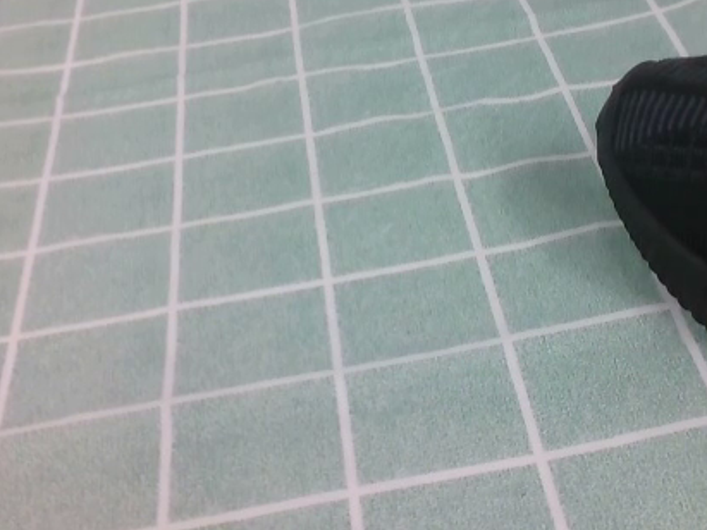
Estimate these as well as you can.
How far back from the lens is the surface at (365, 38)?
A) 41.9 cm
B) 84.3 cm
A
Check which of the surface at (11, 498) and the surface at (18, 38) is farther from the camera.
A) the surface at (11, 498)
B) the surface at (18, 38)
B
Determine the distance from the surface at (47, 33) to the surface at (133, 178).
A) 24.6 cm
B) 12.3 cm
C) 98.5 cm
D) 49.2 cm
B
